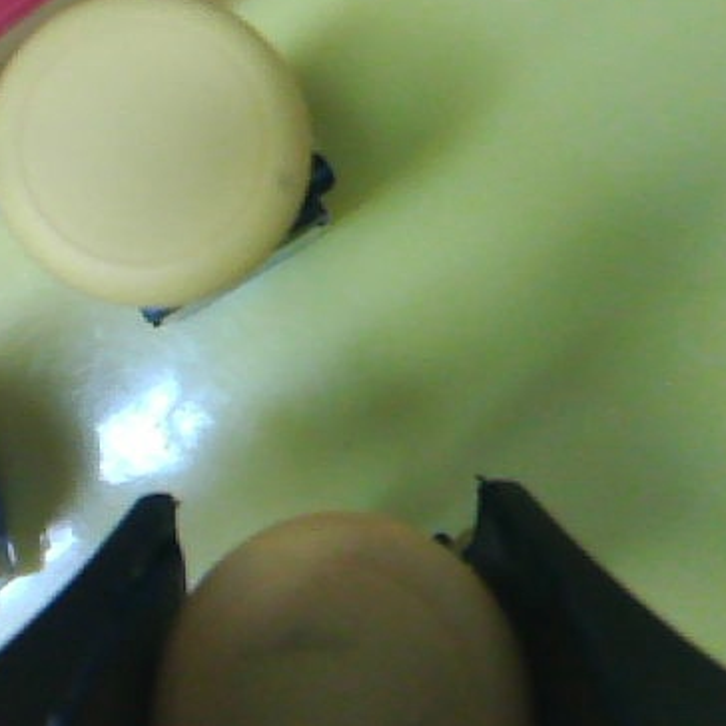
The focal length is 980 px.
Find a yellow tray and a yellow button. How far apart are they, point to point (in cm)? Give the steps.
Yellow tray: pixel (635, 90), depth ≈ 19.3 cm
Yellow button: pixel (148, 122), depth ≈ 11.6 cm
Gap in the image plane ≈ 8.4 cm
Depth gap = 19.3 − 11.6 = 7.7 cm
Distance = √(gap in the image plane² + depth gap²) = √(8.4² + 7.7²) = 11.4 cm
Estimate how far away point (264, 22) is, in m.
0.194
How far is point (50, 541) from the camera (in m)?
0.189
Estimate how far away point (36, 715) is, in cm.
7.1
